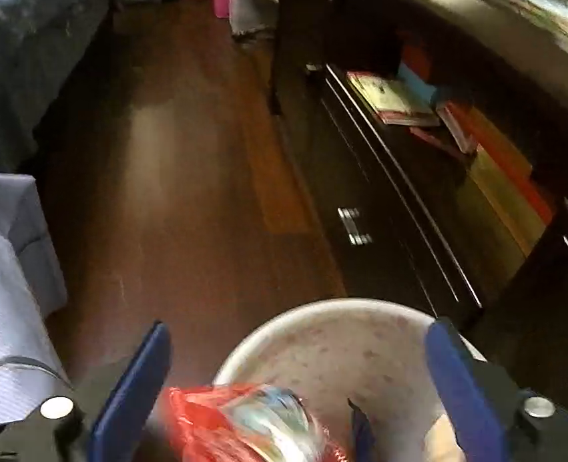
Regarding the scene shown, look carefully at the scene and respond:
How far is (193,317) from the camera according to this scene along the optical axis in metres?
0.793

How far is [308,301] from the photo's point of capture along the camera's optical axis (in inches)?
33.21

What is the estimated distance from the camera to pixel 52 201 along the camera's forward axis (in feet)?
3.129

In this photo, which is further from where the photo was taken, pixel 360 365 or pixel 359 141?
pixel 359 141

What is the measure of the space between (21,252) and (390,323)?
37.3cm

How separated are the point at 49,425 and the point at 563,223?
1.145ft

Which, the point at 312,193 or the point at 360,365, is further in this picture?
the point at 312,193

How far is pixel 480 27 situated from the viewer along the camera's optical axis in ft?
1.116

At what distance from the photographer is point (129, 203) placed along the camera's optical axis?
3.257 ft

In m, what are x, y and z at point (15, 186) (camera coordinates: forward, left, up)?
(0.317, 0.248, 0.038)

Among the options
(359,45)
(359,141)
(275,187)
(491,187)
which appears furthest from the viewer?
(275,187)

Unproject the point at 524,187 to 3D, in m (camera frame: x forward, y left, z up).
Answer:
(0.402, -0.270, 0.047)

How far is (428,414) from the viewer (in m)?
0.335

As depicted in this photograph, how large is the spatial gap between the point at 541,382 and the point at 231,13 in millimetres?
2062

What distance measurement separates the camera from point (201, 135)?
1238 mm

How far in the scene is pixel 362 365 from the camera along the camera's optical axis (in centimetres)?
35.8

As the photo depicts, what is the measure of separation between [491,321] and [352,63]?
2.005ft

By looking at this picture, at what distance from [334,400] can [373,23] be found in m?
0.684

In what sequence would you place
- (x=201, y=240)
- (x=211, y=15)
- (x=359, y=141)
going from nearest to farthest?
1. (x=359, y=141)
2. (x=201, y=240)
3. (x=211, y=15)

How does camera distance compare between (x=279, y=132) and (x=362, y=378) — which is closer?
(x=362, y=378)

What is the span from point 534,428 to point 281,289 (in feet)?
2.636

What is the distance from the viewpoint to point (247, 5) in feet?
5.691

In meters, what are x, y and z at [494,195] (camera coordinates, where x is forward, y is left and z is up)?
(0.525, -0.298, 0.049)
